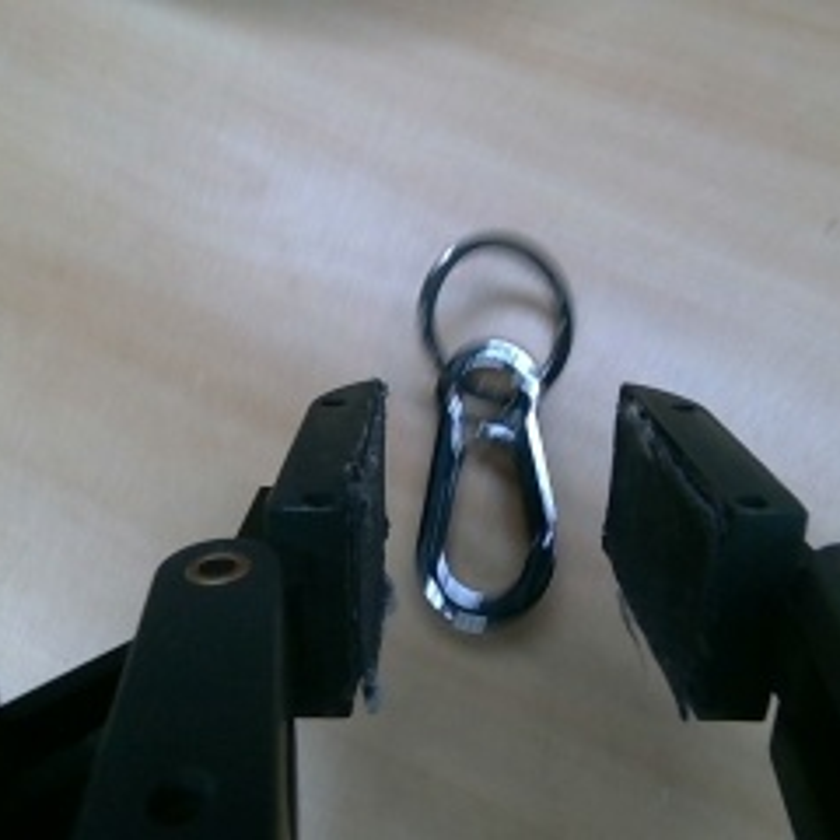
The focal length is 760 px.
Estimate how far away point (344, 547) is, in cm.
7.5
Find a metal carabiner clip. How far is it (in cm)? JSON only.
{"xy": [470, 607], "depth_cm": 12.6}
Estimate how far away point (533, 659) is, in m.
0.12
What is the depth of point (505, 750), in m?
0.12
